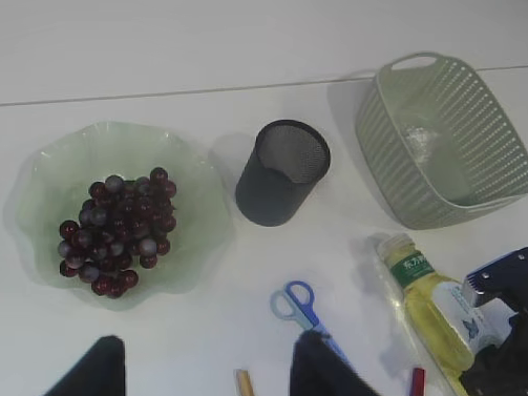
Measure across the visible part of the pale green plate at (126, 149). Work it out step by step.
Physical span ≈ 21.4 cm
Opposite edges: (29, 239), (222, 184)
Span in the image = √((222 - 29)² + (239 - 184)²) = 201 px
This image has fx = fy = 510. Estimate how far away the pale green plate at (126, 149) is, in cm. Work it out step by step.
Distance from the camera = focal length · physical span / span in the image = 510 · 21.4 / 201 = 54.3 cm
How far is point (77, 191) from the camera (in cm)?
58.9
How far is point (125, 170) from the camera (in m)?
0.611
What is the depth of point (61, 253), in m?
0.494
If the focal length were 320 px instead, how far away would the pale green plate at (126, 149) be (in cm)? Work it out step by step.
Distance from the camera = focal length · physical span / span in the image = 320 · 21.4 / 201 = 34.1 cm
